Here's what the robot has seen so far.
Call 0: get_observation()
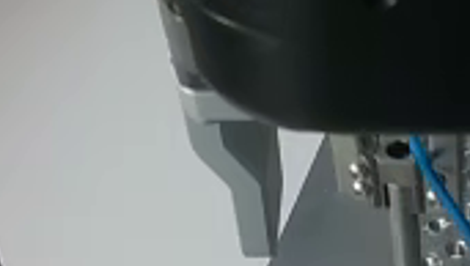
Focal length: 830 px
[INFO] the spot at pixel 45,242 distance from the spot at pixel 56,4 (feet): 1.9
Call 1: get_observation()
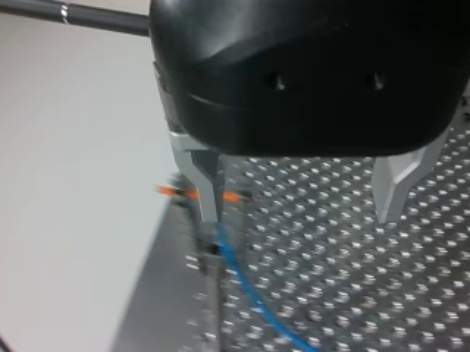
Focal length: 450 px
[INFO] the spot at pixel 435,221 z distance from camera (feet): 1.2
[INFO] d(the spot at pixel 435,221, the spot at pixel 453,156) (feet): 0.3
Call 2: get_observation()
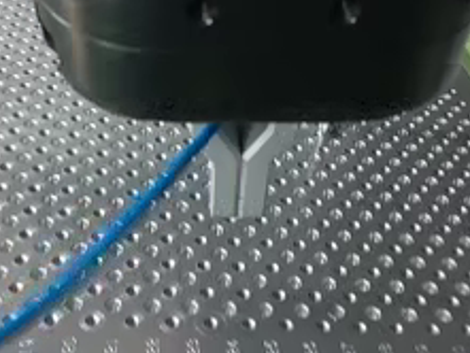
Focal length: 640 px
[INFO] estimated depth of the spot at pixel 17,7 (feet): 1.9
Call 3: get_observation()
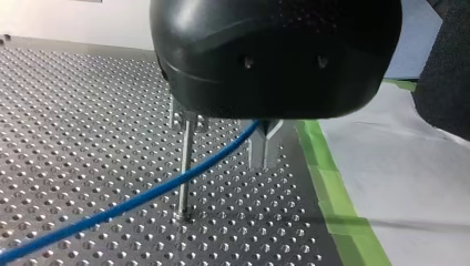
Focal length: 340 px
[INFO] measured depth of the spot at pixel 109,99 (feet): 1.7
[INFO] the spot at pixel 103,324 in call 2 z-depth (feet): 1.0
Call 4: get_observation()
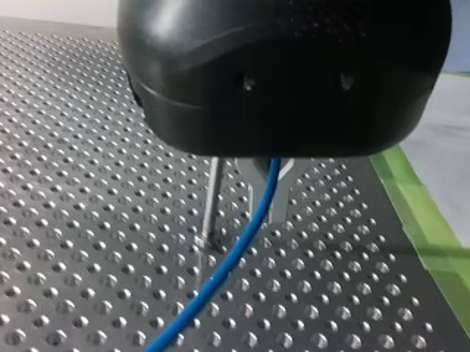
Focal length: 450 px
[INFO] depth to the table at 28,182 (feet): 1.1
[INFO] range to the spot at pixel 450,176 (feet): 1.4
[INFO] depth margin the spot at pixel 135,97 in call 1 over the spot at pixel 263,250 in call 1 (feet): 0.5
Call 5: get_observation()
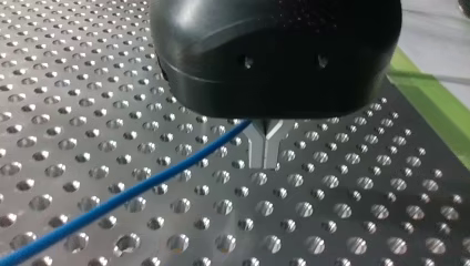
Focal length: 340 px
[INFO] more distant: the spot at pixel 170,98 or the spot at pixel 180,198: spot at pixel 170,98
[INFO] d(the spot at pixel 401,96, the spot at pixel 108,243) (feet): 0.8
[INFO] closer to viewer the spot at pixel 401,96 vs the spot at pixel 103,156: spot at pixel 103,156
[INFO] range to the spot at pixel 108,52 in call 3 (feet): 2.2
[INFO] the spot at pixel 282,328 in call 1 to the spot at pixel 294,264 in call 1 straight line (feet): 0.2
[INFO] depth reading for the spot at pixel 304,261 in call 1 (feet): 1.1
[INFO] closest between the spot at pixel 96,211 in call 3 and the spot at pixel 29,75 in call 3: spot at pixel 96,211 in call 3
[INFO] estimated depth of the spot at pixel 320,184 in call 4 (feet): 1.3
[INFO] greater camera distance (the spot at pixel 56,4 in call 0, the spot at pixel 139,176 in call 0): spot at pixel 56,4 in call 0
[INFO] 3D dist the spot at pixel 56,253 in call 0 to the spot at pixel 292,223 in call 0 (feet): 3.0
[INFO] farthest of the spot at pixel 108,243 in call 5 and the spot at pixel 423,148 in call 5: spot at pixel 423,148 in call 5
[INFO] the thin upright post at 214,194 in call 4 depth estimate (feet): 0.9
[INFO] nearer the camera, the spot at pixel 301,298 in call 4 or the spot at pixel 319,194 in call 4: spot at pixel 301,298 in call 4
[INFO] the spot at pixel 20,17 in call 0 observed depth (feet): 5.3
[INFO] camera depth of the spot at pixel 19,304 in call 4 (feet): 0.8
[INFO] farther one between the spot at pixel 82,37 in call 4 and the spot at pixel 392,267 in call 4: spot at pixel 82,37 in call 4
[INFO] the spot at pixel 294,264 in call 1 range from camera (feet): 1.1
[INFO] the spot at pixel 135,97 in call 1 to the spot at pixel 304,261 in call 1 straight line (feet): 0.9
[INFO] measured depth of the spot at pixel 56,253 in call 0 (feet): 3.9
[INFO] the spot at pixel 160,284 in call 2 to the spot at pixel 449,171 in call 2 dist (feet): 0.8
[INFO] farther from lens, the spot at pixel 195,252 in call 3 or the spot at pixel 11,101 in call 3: spot at pixel 11,101 in call 3
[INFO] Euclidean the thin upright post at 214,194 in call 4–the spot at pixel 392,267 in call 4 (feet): 0.4
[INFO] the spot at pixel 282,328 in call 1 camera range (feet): 1.0
